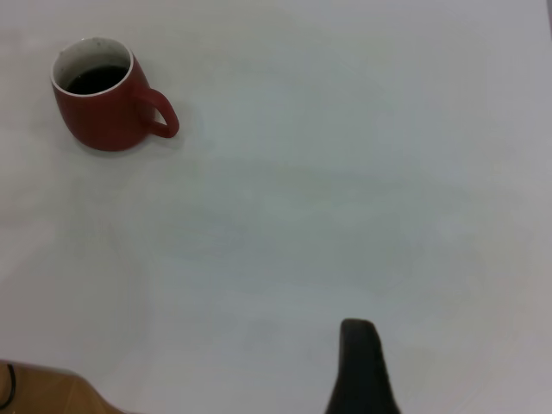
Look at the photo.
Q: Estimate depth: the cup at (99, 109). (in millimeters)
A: 504
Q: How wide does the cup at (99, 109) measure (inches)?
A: 3.8
